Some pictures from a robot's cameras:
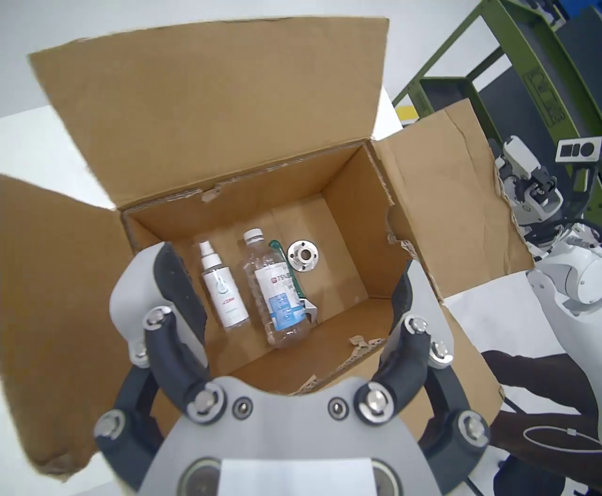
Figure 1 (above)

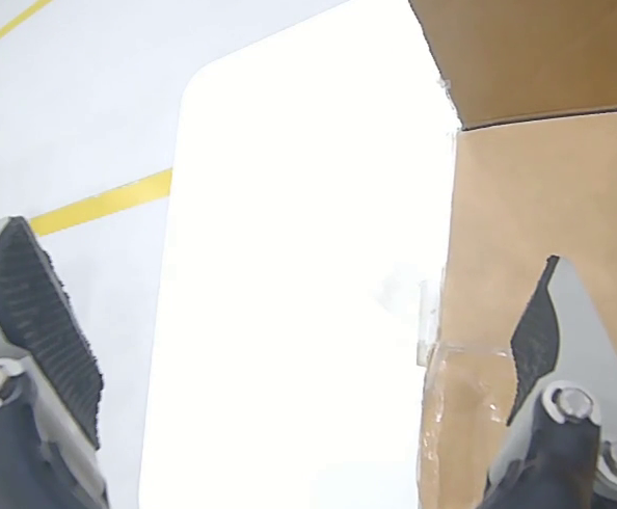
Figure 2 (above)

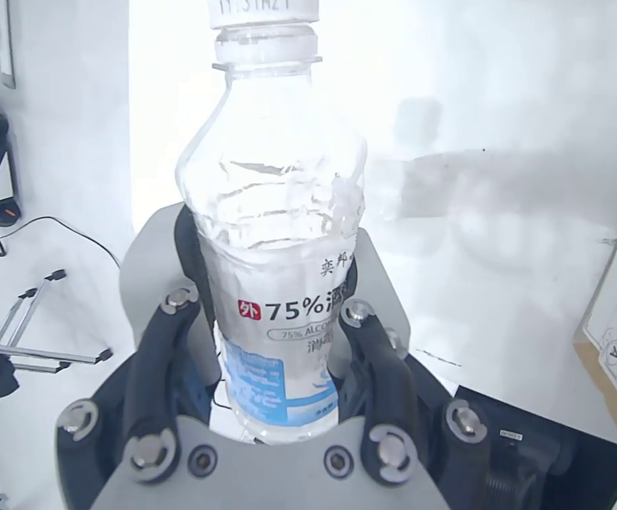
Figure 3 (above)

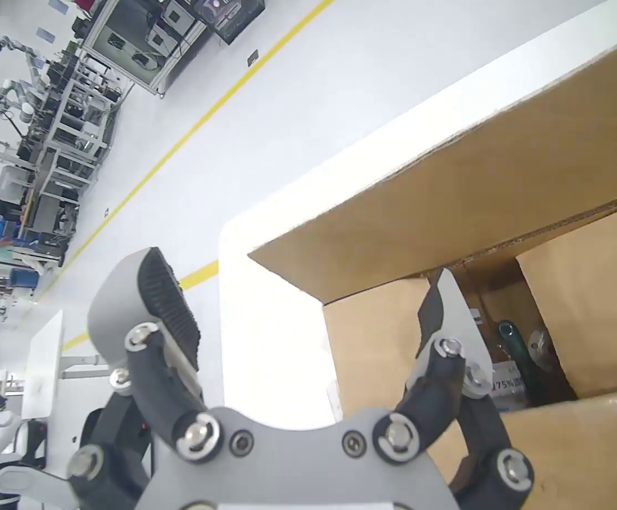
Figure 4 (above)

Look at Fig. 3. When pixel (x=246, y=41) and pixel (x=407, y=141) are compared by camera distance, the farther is pixel (x=407, y=141).
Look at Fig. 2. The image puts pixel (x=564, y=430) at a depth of 8.5cm.
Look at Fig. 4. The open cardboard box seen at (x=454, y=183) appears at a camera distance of 17.6cm.
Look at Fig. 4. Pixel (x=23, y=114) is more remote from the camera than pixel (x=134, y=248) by 72.5cm.
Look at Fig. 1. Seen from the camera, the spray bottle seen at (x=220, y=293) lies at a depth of 32.3cm.
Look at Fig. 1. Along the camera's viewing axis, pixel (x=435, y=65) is 164.8cm out.
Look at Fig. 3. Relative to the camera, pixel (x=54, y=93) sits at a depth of 115.5cm.
